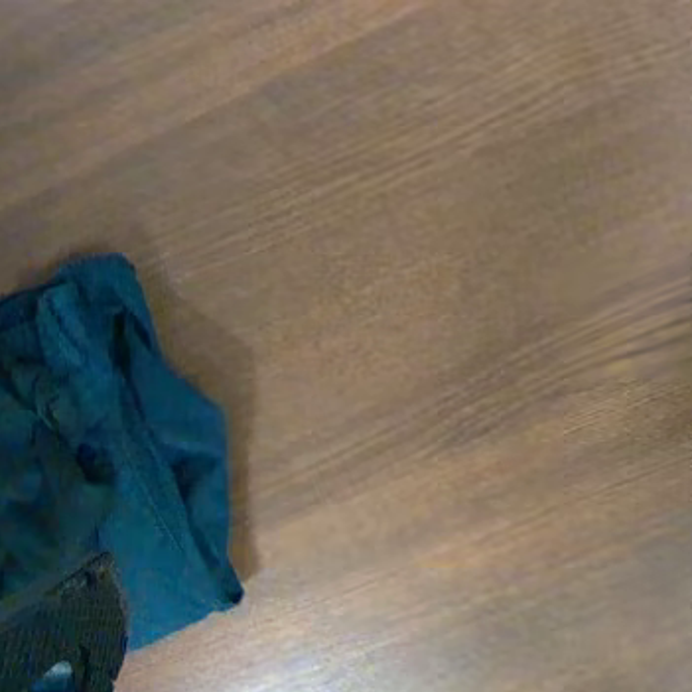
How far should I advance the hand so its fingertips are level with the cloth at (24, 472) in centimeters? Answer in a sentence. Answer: The approach depth from the fingertips to the cloth is about 24.5 centimetres.
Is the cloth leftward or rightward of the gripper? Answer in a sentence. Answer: Aligning the TCP with the cloth requires a shift to the left.
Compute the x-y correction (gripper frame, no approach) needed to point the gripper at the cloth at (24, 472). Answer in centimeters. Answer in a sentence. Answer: The alignment correction needed for the cloth at (24, 472) in the gripper's frame is 25.4 centimetres left and 16.2 centimetres down.
